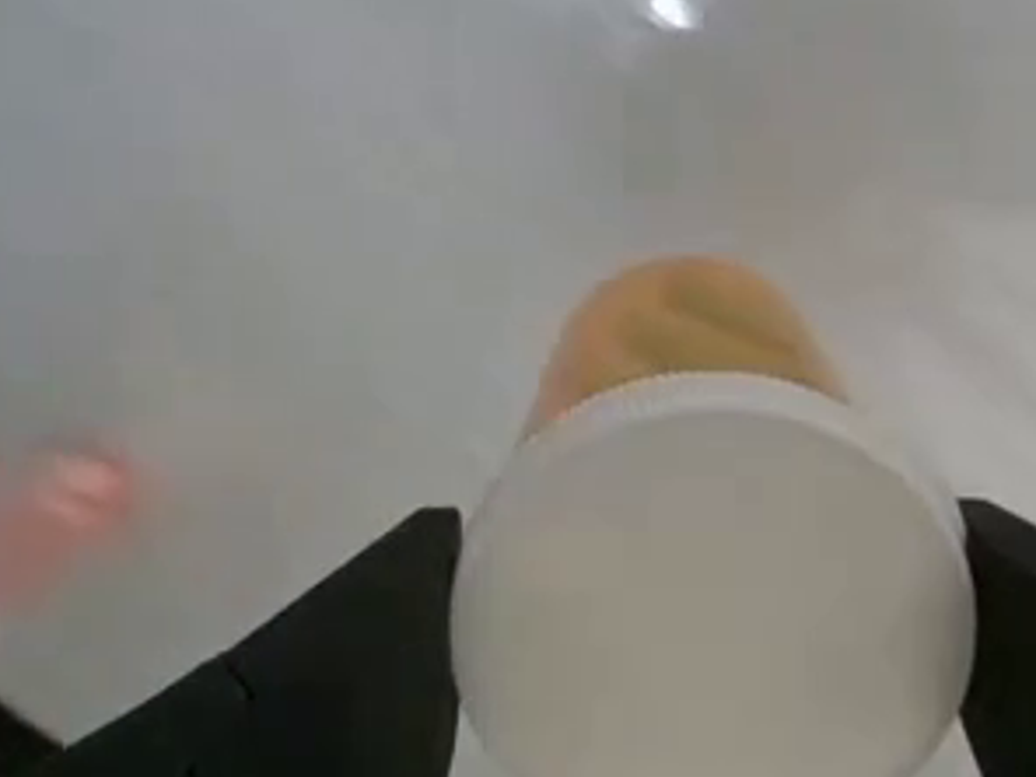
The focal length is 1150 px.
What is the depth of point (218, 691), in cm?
7.0
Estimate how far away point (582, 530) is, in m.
0.090
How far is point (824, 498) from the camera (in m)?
0.089
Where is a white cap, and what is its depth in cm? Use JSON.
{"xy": [708, 607], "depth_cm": 9.1}
